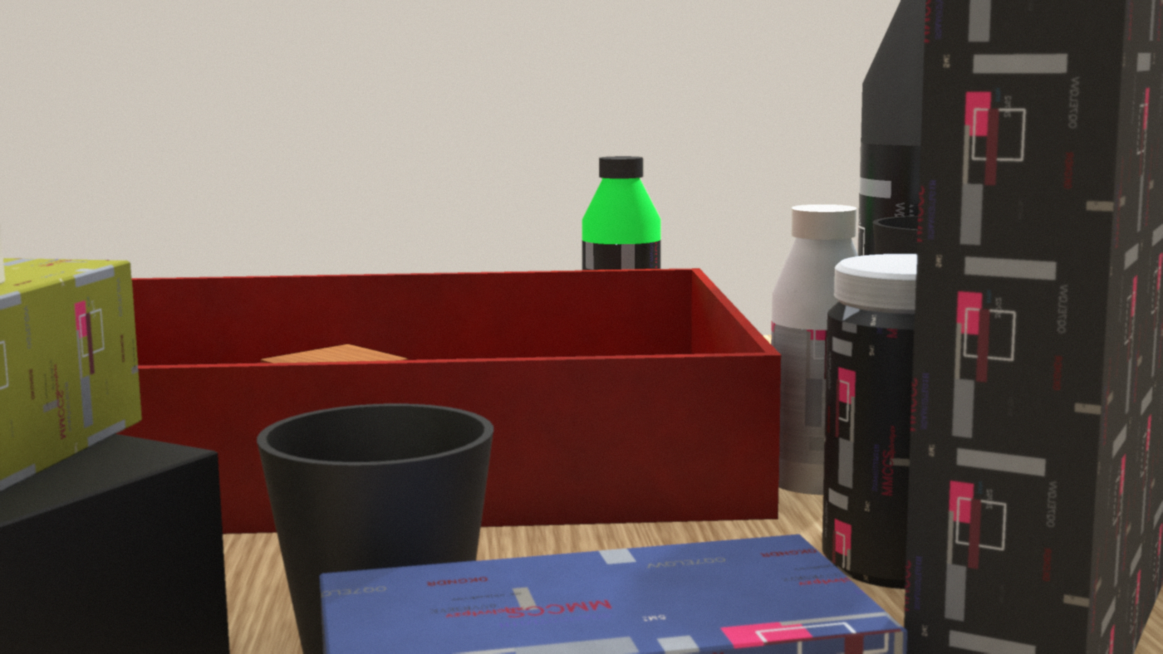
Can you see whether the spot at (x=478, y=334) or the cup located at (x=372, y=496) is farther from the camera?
the spot at (x=478, y=334)

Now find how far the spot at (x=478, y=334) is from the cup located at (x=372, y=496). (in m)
0.425 meters

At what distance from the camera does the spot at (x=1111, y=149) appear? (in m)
0.361 meters

